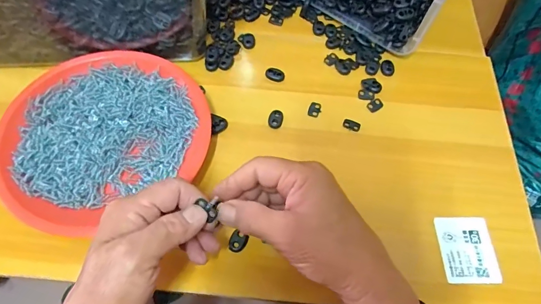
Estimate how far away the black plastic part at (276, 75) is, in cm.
40.9
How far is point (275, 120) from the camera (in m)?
0.378
